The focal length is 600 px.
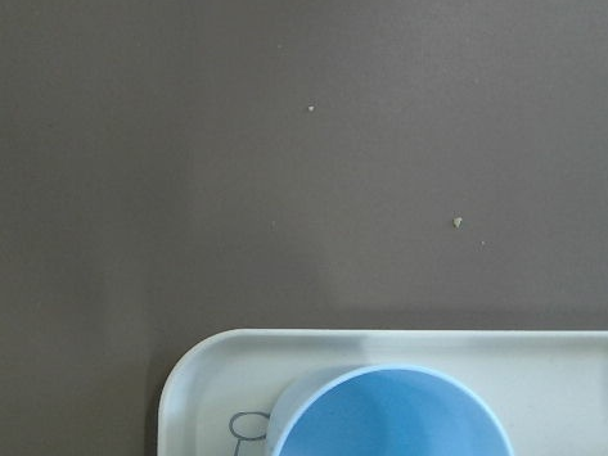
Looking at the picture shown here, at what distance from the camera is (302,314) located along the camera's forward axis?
0.260 m

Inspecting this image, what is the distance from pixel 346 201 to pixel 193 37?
9.8 centimetres

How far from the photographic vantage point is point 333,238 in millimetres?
265

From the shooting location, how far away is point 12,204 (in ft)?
0.795

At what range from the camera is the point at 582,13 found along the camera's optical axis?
0.970ft

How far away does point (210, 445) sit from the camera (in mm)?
247

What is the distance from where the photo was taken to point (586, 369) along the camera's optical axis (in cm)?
28.0

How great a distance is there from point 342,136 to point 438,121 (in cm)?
4.6

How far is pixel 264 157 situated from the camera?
263mm

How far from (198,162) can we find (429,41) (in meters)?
0.119

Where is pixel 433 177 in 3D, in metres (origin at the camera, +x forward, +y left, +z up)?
(0.276, -0.058, 0.023)

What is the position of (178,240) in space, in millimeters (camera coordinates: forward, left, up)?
(253, 54, -5)

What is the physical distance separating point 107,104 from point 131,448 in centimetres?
14.6

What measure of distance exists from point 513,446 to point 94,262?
0.663 ft

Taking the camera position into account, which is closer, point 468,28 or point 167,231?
point 167,231

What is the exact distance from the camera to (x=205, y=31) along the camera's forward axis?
0.862 ft

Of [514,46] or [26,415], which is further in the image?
[514,46]

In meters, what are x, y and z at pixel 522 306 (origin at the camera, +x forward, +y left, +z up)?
(0.278, -0.100, -0.036)

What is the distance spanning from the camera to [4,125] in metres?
0.245

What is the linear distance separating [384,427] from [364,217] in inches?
3.59

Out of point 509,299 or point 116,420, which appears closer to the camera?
point 116,420
